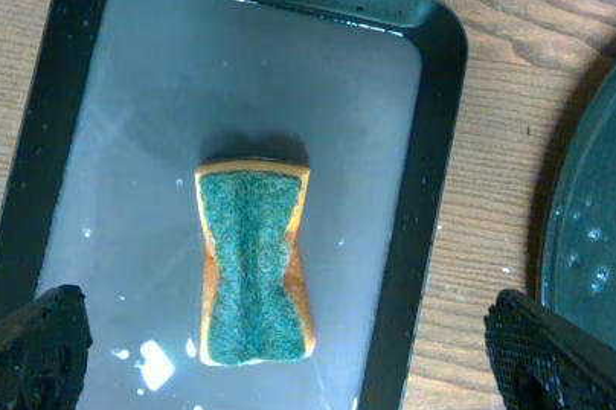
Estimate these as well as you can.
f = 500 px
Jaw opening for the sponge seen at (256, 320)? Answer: 0.044 m
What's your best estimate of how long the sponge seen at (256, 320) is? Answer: 0.091 m
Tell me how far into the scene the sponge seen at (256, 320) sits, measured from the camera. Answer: 0.225 m
